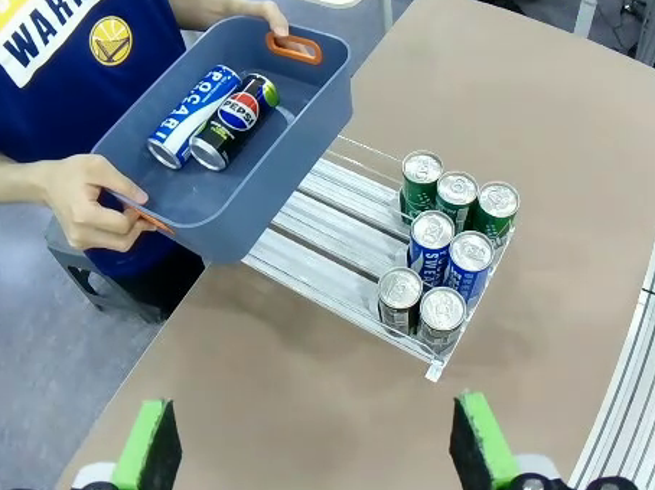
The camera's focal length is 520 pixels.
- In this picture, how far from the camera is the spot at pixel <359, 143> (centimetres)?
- The camera is 84.6 cm from the spot at pixel <359, 143>.
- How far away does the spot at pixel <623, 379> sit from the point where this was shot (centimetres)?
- Depth: 73.5 cm.
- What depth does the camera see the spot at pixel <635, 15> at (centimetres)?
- About 218.9 cm from the camera.
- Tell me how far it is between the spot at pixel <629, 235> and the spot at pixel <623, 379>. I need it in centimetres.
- roughly 23.5 cm
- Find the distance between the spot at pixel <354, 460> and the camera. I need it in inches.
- Looks like 24.5 in.
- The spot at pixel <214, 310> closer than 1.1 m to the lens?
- yes
